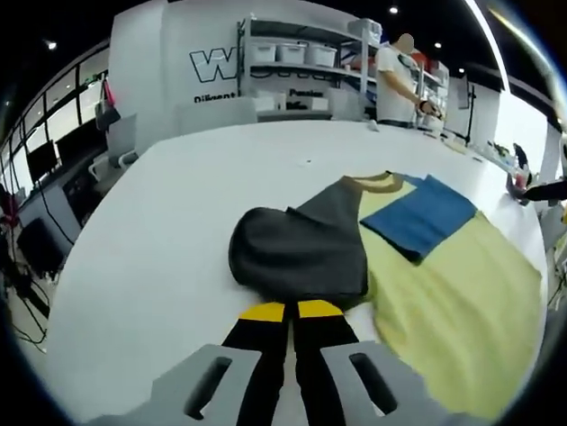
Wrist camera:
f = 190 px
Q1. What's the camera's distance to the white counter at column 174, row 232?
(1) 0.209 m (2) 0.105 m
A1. (1)

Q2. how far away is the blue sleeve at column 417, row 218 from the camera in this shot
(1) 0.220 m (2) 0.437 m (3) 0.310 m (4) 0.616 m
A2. (1)

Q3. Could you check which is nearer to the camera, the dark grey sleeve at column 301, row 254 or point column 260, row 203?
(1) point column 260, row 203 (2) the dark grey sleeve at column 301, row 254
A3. (2)

